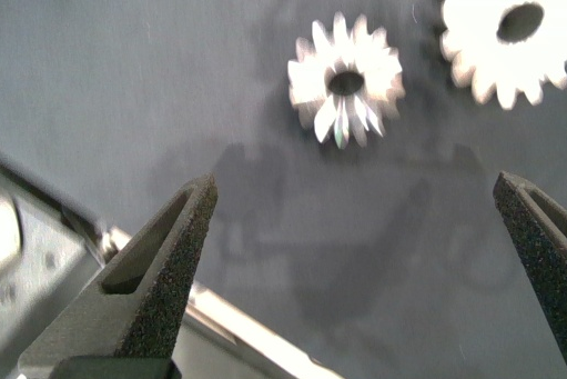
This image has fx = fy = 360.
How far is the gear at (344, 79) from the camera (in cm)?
13.1
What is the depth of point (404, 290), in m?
0.20
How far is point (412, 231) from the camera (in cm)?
18.3
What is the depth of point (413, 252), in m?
0.19
